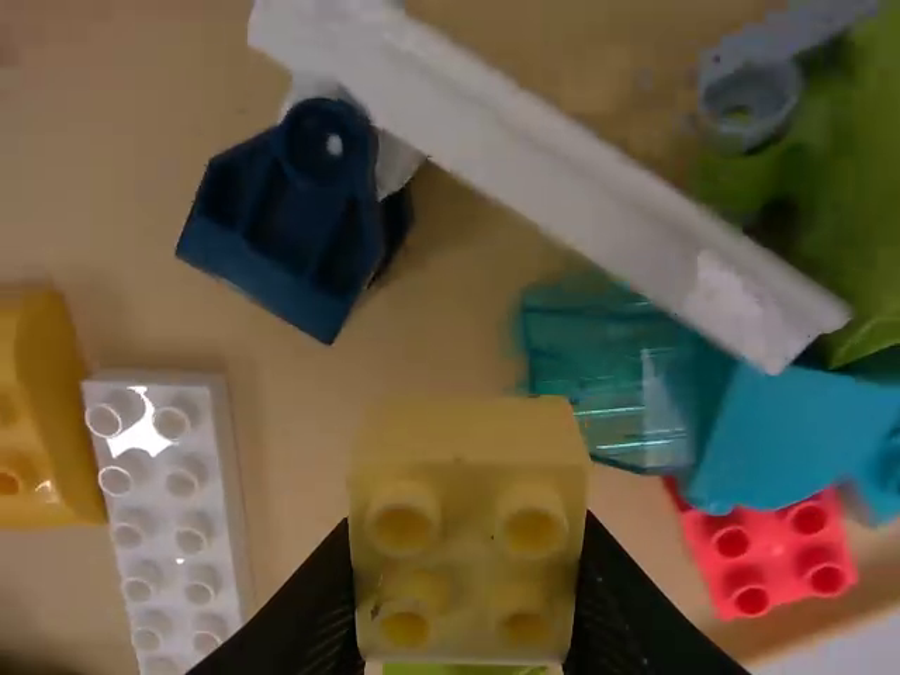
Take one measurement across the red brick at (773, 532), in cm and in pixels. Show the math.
True size ≈ 3.3 cm
Edges: (692, 553), (842, 515)
Size in pixels = √((842 − 692)² + (553 − 515)²) = 155 px
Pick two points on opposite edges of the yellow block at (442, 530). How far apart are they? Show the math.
True size ≈ 3.2 cm
Edges: (349, 530), (584, 530)
Size in pixels = 584 − 349 = 235 px
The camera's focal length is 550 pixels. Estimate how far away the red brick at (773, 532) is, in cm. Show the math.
Distance from the camera = focal length × true size / size in pixels = 550 × 3.3 / 155 = 11.7 cm
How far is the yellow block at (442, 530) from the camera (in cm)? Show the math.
Distance from the camera = focal length × true size / size in pixels = 550 × 3.2 / 235 = 7.5 cm
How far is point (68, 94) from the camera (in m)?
0.122
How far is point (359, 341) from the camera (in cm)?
13.4
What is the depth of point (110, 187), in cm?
12.7
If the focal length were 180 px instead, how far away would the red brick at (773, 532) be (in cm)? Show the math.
Distance from the camera = focal length × true size / size in pixels = 180 × 3.3 / 155 = 3.8 cm
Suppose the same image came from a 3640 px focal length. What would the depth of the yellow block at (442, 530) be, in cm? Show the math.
Distance from the camera = focal length × true size / size in pixels = 3640 × 3.2 / 235 = 49.6 cm
